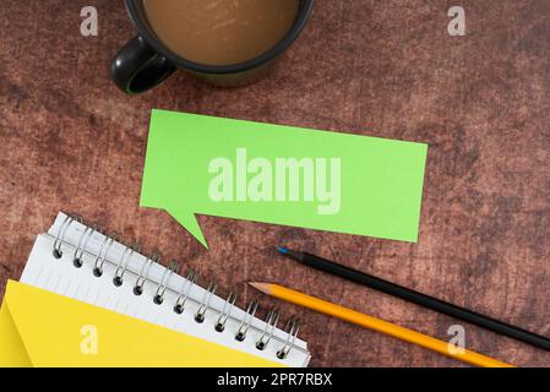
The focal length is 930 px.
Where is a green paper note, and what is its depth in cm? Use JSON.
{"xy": [283, 177], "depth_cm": 34.6}
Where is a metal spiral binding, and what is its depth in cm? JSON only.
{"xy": [165, 284], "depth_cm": 33.7}
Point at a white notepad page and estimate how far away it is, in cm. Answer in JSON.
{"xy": [143, 301], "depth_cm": 33.7}
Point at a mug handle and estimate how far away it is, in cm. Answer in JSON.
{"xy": [139, 67], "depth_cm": 30.6}
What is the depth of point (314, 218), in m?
0.345
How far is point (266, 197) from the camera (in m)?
0.346
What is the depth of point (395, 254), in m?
0.344
